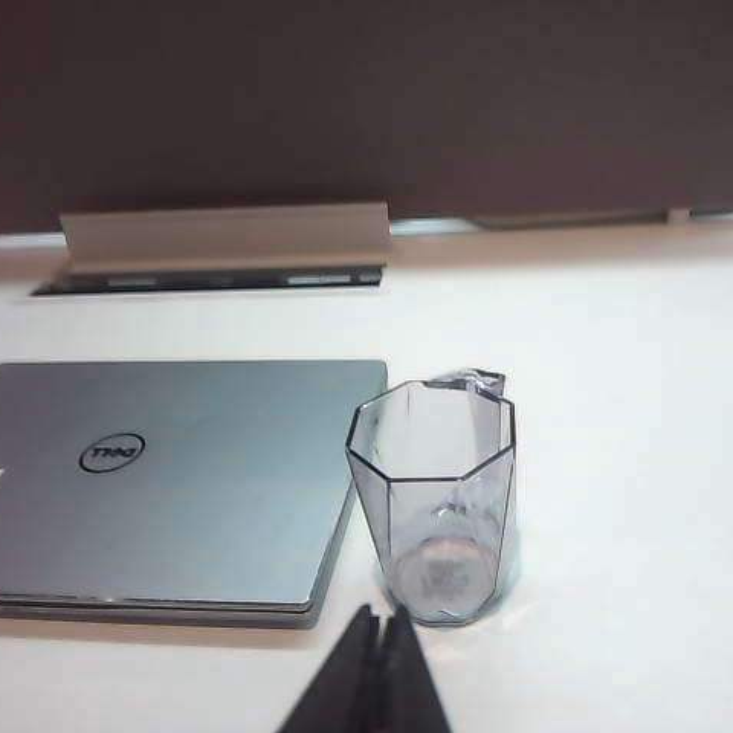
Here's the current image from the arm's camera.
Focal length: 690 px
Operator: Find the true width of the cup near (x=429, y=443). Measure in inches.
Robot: 2.8
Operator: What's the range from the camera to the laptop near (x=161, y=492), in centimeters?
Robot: 41.7
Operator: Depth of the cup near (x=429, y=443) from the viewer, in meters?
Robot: 0.373
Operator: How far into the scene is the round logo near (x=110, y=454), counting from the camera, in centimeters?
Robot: 45.2
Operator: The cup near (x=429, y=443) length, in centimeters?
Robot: 12.1
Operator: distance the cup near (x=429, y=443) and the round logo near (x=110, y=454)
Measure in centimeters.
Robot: 22.4
